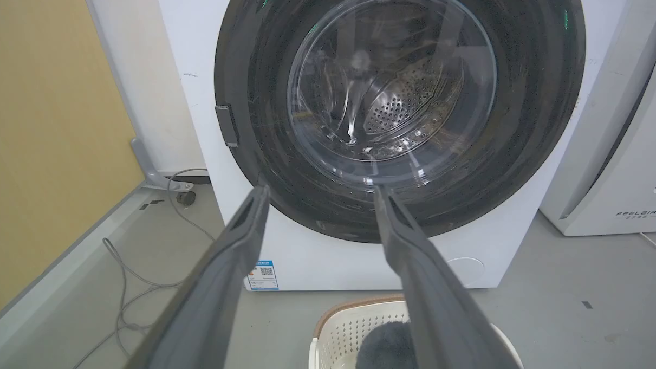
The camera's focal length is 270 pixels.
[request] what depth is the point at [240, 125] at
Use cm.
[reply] around 38.0 centimetres
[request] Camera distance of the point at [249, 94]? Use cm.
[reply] around 36.1 centimetres
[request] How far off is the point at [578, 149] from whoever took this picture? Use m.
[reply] around 0.690 metres
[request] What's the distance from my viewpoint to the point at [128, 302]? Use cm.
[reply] around 67.4 centimetres
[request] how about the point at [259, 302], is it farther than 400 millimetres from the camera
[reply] yes
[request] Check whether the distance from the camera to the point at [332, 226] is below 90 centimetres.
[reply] yes
